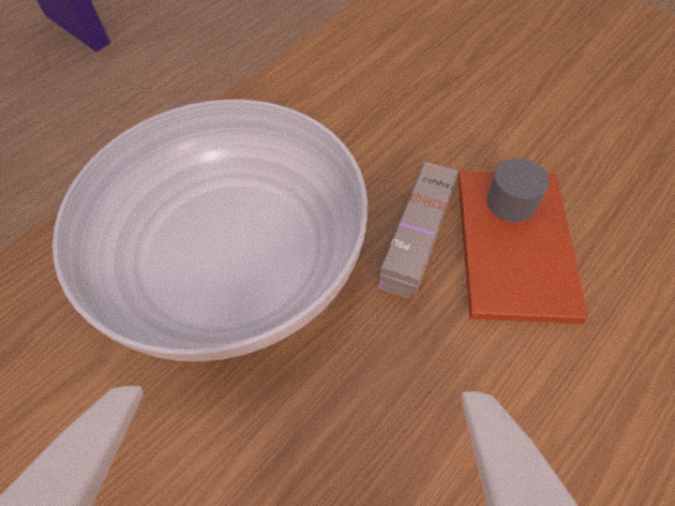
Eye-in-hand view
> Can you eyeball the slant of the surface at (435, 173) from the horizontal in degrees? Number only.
0
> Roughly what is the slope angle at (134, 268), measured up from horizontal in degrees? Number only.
30
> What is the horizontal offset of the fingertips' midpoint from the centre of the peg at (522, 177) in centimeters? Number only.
22
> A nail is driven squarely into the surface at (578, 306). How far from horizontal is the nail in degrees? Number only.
90
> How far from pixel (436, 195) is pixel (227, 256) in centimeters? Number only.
15
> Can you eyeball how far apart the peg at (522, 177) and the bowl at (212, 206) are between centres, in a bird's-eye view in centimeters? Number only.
20
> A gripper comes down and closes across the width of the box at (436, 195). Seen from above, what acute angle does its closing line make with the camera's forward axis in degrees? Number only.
68
